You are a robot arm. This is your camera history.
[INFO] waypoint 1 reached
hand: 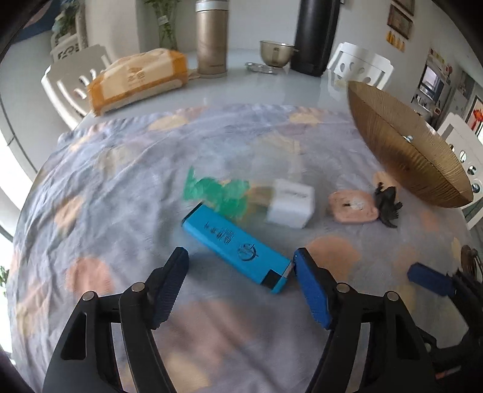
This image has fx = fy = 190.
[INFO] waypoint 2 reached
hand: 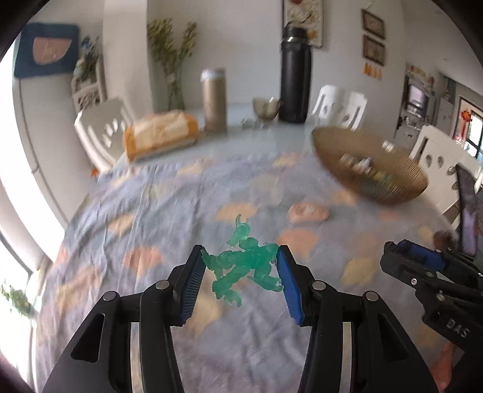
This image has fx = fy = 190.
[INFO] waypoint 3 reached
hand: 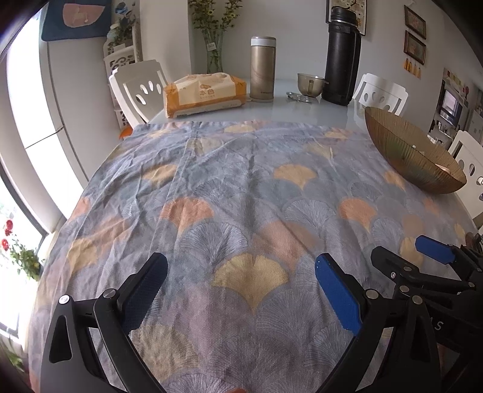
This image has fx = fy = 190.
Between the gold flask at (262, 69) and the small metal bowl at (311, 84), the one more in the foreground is the gold flask.
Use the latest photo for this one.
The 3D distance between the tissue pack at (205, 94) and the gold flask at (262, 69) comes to 7 inches.
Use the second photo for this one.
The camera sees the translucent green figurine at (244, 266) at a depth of 4 inches.
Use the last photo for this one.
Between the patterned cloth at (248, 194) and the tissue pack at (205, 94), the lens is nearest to the patterned cloth.
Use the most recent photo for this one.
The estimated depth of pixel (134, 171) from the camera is 9 inches.
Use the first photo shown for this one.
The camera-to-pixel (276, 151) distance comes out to 7 inches.
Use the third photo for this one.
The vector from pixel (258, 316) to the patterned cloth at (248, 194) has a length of 5 inches.
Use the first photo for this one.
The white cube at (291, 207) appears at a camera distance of 5 inches.
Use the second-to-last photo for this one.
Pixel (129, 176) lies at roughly 13 inches from the camera.
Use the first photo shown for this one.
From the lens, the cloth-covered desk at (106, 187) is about 6 inches away.
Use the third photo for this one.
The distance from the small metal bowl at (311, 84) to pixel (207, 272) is 26 inches.
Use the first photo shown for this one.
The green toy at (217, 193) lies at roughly 5 inches from the camera.
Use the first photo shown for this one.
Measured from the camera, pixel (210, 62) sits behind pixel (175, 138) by 5 inches.
